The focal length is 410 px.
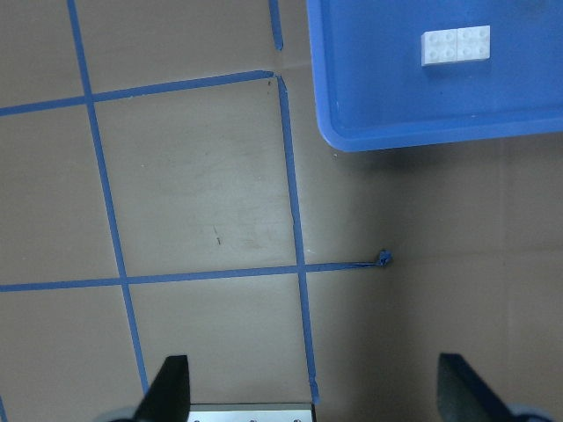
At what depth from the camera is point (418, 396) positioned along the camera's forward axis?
0.533 meters

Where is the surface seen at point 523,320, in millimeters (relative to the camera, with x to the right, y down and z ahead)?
(291, 134, 495)

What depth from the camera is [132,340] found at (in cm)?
57.2

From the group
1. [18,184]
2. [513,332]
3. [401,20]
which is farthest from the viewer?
[18,184]

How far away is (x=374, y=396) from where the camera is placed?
54.2cm

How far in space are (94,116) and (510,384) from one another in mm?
626

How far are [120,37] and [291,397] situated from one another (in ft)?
1.690

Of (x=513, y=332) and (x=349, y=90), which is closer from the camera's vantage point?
(x=349, y=90)

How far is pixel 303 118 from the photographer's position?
0.481 metres

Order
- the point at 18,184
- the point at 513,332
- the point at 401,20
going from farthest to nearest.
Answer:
the point at 18,184
the point at 513,332
the point at 401,20

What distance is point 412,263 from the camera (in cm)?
49.8

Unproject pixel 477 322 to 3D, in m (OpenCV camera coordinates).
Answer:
(0.237, 0.138, 0.502)

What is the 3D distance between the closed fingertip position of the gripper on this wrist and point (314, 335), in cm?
39.0

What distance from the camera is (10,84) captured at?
51.9cm

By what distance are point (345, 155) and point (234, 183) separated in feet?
0.461

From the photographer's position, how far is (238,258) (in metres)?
0.527

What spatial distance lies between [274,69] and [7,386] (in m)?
0.614

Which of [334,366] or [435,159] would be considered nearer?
[435,159]

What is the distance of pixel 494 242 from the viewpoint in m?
0.480

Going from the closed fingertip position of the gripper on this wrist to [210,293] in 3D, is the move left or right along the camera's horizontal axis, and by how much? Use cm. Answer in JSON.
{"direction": "left", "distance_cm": 11.1}

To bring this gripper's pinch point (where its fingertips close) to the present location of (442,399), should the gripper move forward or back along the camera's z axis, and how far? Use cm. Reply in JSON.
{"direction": "back", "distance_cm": 1.9}

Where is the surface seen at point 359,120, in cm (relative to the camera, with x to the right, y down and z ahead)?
(8.6, -10.4, 47.1)

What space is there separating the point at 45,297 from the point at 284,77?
451 mm

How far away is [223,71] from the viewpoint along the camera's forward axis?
482mm

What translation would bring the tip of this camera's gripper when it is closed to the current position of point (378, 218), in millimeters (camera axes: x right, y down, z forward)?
(101, -49, 332)

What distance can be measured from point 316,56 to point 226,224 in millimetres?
229

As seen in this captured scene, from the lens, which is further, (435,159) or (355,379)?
(355,379)
